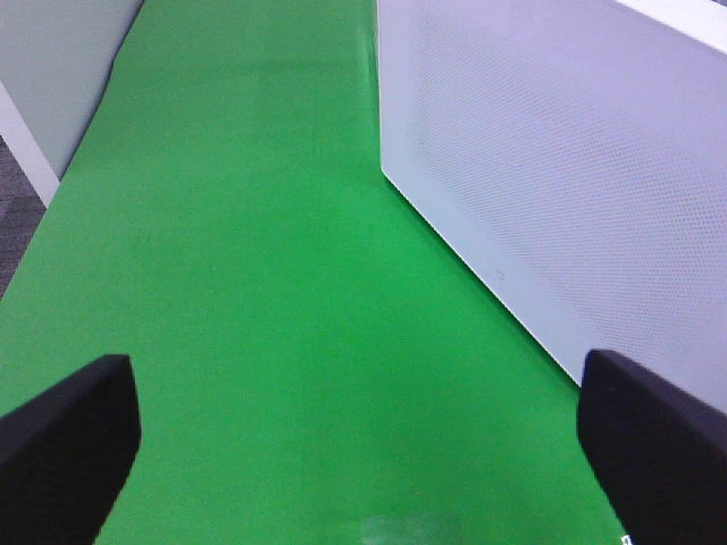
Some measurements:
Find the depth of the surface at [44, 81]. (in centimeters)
60.3 centimeters

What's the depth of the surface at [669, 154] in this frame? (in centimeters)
25.6 centimeters

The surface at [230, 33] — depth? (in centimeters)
81.2 centimeters

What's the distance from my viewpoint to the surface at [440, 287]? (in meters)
0.468 meters

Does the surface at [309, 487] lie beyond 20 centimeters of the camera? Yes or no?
yes

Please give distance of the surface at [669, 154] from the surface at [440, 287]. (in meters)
0.237 meters

